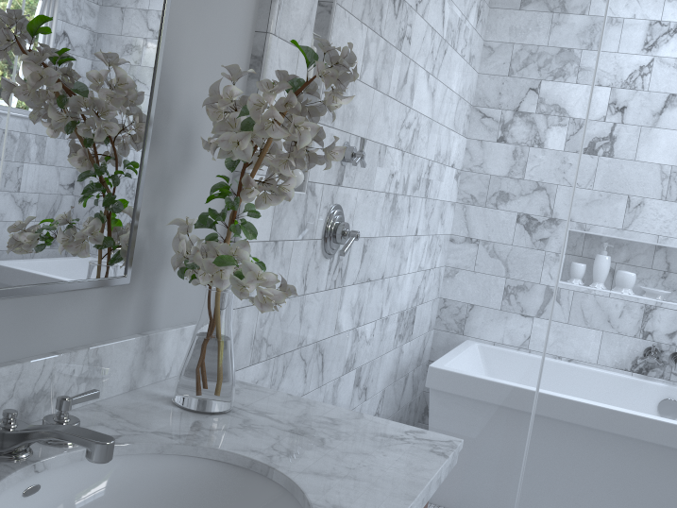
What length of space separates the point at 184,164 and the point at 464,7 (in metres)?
5.11

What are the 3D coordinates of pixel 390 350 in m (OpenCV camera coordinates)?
(0.33, 0.62, 5.38)

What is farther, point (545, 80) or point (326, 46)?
point (545, 80)

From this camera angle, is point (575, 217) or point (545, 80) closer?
point (575, 217)

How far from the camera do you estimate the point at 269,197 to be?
1569 millimetres

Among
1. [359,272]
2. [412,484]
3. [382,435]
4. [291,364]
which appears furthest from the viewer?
[359,272]

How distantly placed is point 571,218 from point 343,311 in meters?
1.95

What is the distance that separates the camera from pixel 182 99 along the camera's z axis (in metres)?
1.67

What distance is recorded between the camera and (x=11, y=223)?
1231 millimetres

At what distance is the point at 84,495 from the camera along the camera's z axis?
1.31 m

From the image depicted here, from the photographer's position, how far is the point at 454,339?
19.5 ft

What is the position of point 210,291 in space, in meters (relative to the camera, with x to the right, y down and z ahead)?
(-0.25, 0.07, 1.60)

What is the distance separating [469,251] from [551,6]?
82.9 inches

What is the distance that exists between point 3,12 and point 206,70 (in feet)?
2.07

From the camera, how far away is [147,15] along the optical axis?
57.4 inches

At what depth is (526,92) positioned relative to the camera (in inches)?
253

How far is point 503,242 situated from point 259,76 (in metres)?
4.37

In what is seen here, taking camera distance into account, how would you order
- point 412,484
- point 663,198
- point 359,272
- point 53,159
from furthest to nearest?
point 663,198 > point 359,272 > point 412,484 > point 53,159

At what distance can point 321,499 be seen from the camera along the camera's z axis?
4.16 feet

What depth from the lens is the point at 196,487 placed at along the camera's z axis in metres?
1.39

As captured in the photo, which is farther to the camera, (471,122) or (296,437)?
(471,122)

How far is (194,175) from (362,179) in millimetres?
3566

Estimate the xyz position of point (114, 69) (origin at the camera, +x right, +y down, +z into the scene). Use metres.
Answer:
(-0.38, -0.31, 1.40)
